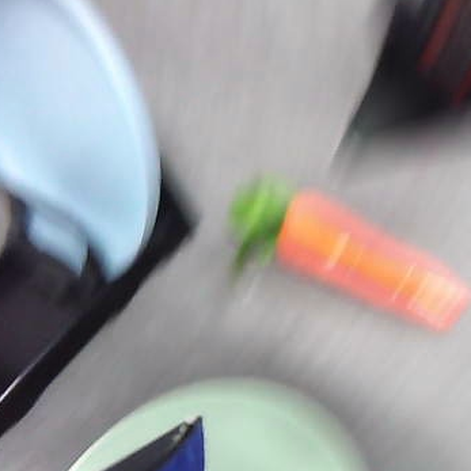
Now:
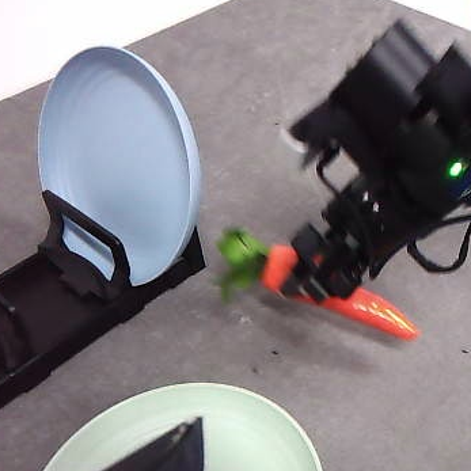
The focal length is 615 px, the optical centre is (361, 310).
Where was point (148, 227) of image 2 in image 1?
[107, 199]
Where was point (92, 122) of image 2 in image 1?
[14, 78]
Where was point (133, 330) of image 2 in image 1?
[124, 328]
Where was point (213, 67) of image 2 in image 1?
out of view
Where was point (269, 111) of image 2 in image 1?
[250, 14]
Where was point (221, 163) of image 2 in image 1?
[202, 93]
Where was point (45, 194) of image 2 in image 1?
out of view
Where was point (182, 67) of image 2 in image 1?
out of view
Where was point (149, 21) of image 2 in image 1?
out of view
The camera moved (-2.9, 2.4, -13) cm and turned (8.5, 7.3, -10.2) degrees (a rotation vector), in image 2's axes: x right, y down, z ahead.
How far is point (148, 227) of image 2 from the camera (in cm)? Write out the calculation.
Match in image 1: (107, 199)
Lens distortion: small
Without the rotation = (107, 199) rotated by (-8.5, -7.3, 10.2) degrees = (34, 235)
Disparity in x = 34 - 148 = -114 px
Pixels from centre = 34 - 361 = -327 px
Depth = (focal length * move right - pixels from centre * move ahead) / disparity = (615 * (-2.9) - (-327) * (-13)) / (-114) = (-1783.5 - 4251) / (-114) = -6034.5 / (-114) = 52.9 cm
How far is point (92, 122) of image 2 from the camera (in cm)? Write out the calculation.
Match in image 1: (14, 78)
Lens distortion: small
Without the rotation = (14, 78) rotated by (-8.5, -7.3, 10.2) degrees = (-34, 98)
Disparity in x = -34 - 92 = -126 px
Pixels from centre = -34 - 361 = -395 px
Depth = (focal length * move right - pixels from centre * move ahead) / disparity = (615 * (-2.9) - (-395) * (-13)) / (-126) = (-1783.5 - 5135) / (-126) = -6918.5 / (-126) = 54.9 cm
